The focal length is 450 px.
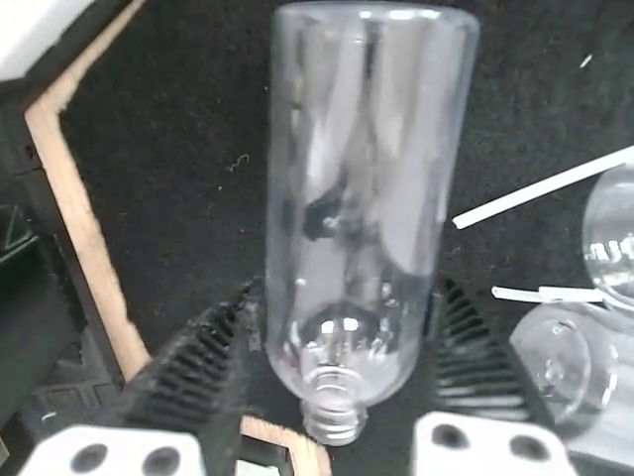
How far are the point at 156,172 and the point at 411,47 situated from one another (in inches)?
3.56

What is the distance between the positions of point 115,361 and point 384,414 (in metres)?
0.103

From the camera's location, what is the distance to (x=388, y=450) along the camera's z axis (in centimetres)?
17.1

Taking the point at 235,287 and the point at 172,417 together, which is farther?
the point at 235,287

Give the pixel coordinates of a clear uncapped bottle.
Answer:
(362, 178)

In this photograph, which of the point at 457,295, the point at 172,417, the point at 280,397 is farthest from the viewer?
the point at 280,397

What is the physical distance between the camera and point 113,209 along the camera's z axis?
0.494 feet

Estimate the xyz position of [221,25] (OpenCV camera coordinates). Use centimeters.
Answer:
(-2.6, -5.9, 12.8)

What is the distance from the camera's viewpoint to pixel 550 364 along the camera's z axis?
15.0 cm

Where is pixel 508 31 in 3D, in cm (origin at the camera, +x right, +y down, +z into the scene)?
(5.3, -5.4, 12.2)

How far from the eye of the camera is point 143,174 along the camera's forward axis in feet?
0.478

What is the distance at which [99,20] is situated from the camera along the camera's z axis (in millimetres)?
129

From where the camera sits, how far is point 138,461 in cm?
7.2

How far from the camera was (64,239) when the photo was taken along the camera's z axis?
0.155 metres

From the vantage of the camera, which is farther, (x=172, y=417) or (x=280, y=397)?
(x=280, y=397)

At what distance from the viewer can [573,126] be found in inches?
5.11

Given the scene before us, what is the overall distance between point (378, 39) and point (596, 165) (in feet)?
0.274
